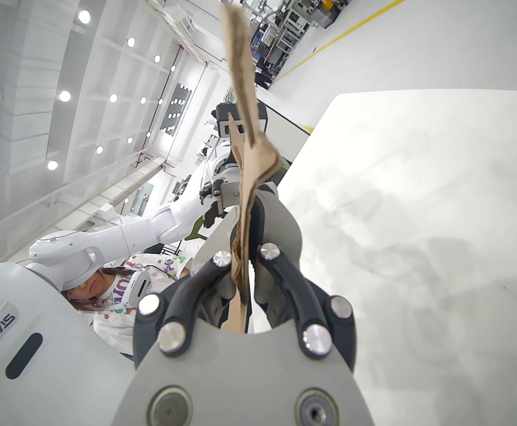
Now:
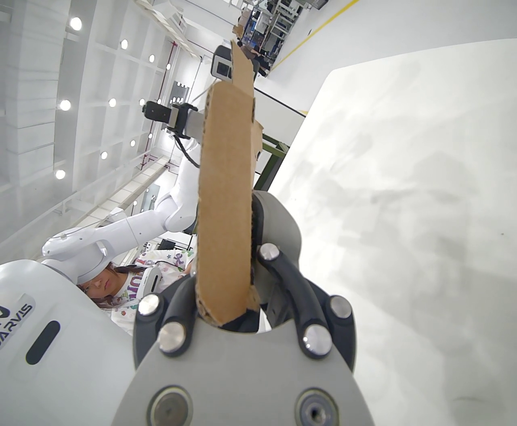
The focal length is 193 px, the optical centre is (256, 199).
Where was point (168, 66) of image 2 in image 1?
[172, 68]
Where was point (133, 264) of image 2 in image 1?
[122, 266]
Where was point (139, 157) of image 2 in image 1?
[135, 154]
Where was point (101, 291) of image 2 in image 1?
[86, 293]
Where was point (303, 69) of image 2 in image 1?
[306, 84]
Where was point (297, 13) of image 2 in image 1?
[303, 30]
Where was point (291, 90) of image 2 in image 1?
[292, 103]
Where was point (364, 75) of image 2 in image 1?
[370, 106]
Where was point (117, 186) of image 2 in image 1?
[109, 182]
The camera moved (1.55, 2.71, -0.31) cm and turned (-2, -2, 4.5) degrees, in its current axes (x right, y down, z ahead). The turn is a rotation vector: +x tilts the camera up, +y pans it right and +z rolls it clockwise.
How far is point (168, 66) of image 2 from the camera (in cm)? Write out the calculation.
Same point in image 1: (172, 68)
Lens distortion: small
Corrected for the turn = (172, 68) rotated by (2, 2, -4.5) degrees = (168, 67)
Shift in y = 67 - 66 = 1 px, too small to triangulate
Depth ≈ 575.2 cm
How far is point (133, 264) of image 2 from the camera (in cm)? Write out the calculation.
Same point in image 1: (122, 266)
Lens distortion: too large to triangulate
Depth ≈ 92.9 cm
